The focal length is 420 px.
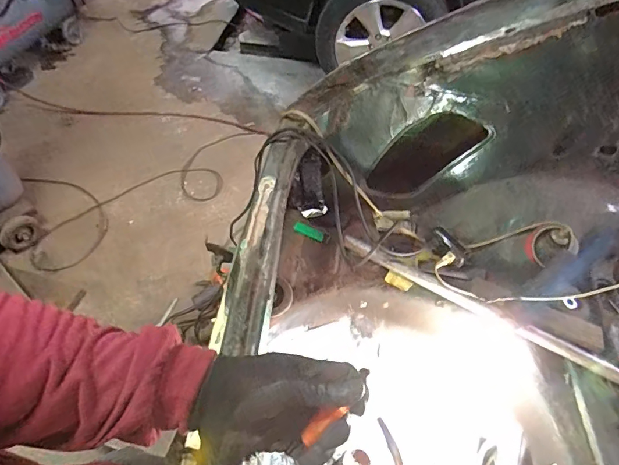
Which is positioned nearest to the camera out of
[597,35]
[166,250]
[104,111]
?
[597,35]

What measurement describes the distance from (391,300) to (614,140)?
1.722ft

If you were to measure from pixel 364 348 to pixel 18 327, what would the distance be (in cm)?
72.3

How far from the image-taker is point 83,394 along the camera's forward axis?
33.9 centimetres

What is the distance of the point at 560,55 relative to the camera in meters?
0.653

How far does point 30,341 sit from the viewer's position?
1.091ft

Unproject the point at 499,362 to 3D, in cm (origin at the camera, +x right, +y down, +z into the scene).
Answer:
(36.3, 24.8, 81.1)

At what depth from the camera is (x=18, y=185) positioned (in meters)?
1.746

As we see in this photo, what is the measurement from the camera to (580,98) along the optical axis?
73.0 cm

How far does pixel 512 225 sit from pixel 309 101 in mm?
470

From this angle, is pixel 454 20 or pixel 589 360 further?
pixel 589 360

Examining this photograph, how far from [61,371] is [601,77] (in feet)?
2.767

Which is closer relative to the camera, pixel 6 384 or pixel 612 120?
pixel 6 384

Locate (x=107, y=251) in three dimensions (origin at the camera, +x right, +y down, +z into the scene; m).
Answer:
(-0.868, 0.081, 1.826)

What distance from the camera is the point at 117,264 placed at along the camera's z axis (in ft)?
5.851

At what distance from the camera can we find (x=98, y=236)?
1875mm

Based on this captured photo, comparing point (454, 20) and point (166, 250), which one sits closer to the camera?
point (454, 20)

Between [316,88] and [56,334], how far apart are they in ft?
1.972

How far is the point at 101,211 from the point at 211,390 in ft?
6.006

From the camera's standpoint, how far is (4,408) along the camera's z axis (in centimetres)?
32.3

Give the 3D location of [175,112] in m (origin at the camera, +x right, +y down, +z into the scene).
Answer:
(-0.754, -0.679, 2.395)

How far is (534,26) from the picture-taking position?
612 mm

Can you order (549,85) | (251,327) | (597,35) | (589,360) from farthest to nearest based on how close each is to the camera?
(589,360)
(549,85)
(597,35)
(251,327)
